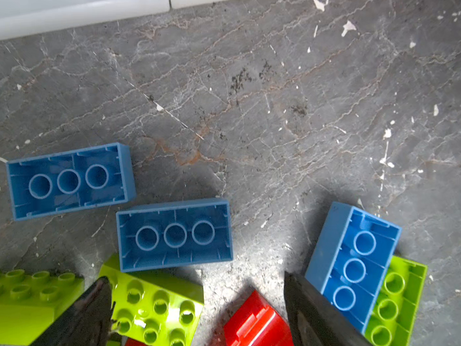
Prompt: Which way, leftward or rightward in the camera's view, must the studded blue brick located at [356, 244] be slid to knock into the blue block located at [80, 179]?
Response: leftward

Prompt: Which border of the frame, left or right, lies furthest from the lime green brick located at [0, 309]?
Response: right

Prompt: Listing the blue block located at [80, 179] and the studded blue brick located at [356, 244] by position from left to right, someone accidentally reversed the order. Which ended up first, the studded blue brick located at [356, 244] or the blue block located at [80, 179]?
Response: the studded blue brick

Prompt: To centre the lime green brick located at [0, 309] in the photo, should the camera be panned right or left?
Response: left

